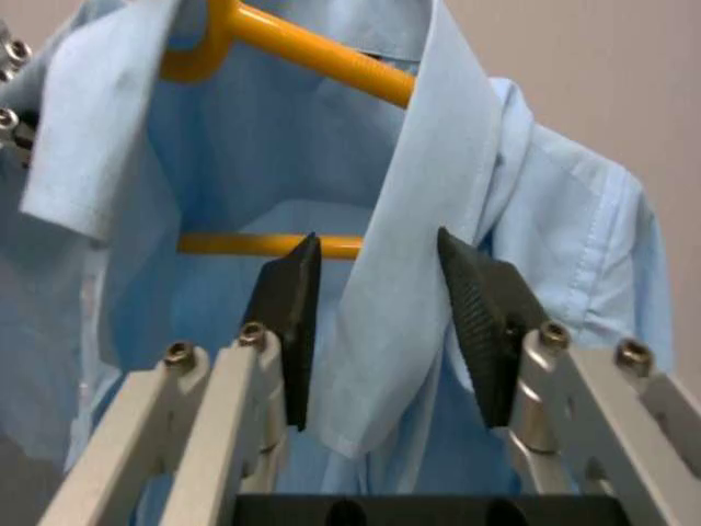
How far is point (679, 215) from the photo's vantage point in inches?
19.69

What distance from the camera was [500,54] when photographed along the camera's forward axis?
1.735 ft

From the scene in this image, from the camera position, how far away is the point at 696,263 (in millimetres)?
508

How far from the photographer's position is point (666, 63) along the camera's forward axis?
0.463 m

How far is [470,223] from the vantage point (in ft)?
0.469

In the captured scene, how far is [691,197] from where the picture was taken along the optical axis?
0.490 meters

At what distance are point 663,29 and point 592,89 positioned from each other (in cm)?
8.6

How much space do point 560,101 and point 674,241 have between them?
226 mm

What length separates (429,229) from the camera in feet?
0.449

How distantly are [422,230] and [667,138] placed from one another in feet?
1.813

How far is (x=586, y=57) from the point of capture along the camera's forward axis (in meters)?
0.491

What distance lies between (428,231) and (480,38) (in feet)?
1.624

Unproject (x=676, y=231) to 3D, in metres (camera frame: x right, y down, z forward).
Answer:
(0.476, -0.033, 0.506)

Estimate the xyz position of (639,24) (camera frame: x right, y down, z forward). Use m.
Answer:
(0.384, -0.235, 0.462)
